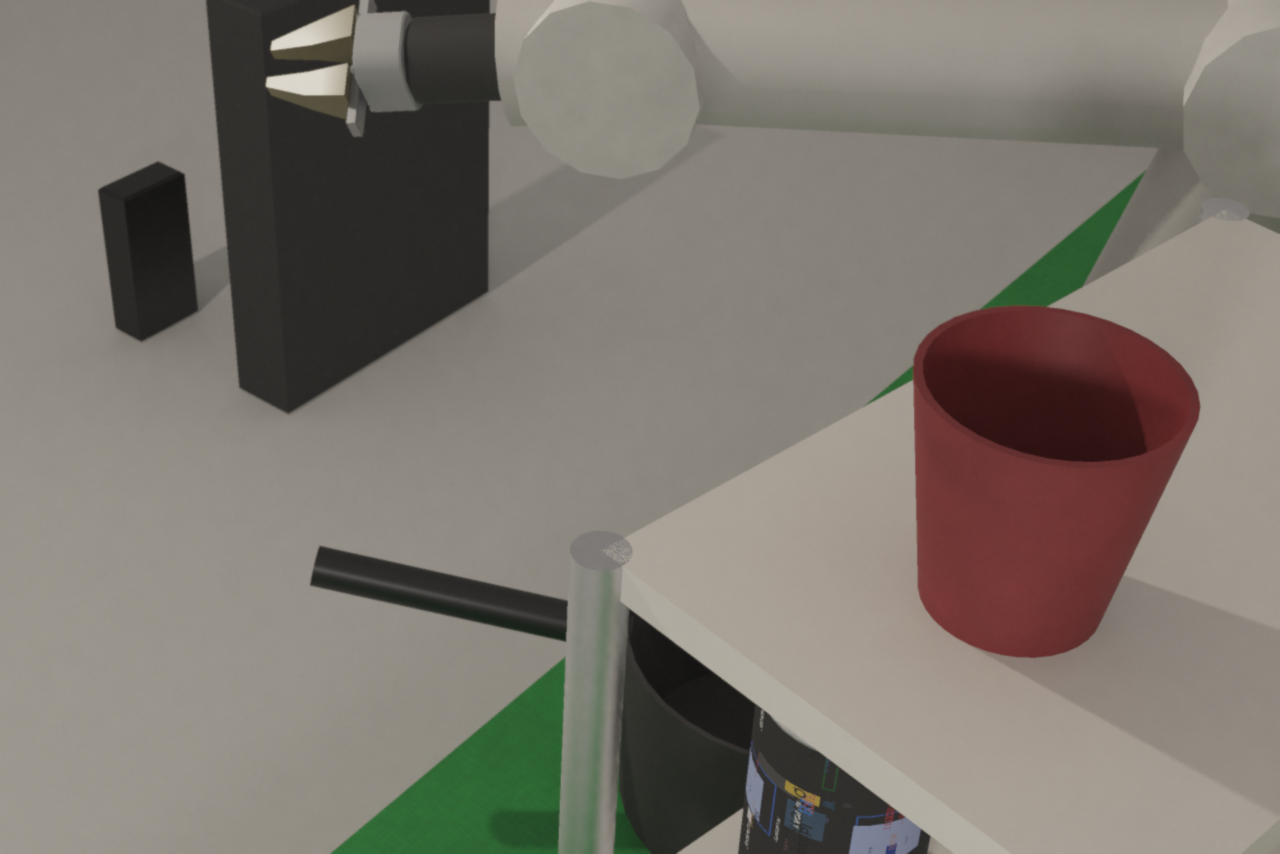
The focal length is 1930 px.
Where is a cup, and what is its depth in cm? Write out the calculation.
Position in the image: (1027, 516)
Endpoints: (941, 625), (1091, 315)
Size in the image = √((1091 - 941)² + (625 - 315)²) = 344 px
Real size ≈ 11.1 cm
Distance from the camera = focal length · real size / size in the image = 1930 · 11.1 / 344 = 62.3 cm
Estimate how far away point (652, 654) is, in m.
1.11
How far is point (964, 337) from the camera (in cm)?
62.1
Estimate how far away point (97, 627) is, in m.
2.08
